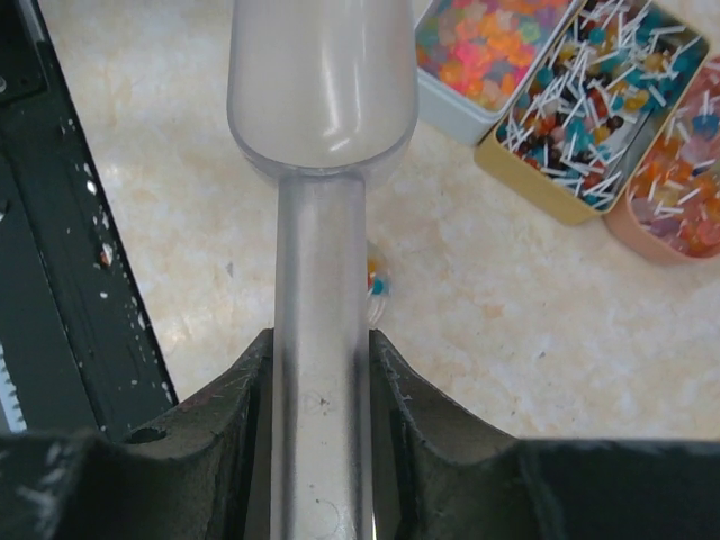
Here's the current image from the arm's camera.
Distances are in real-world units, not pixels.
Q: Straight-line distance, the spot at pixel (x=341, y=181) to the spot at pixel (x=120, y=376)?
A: 0.335 m
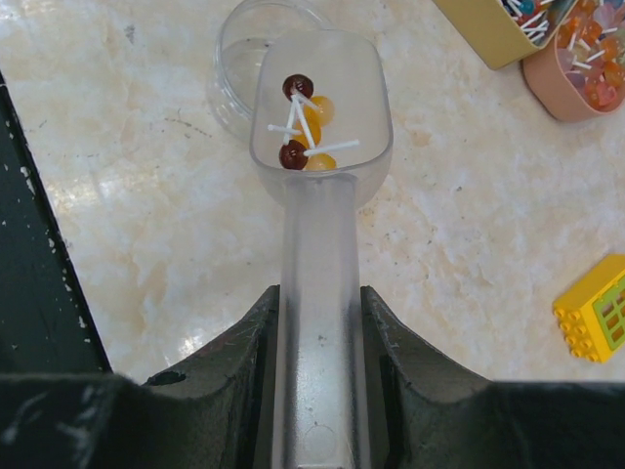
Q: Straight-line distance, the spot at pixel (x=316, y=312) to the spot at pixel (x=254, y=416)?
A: 0.049 m
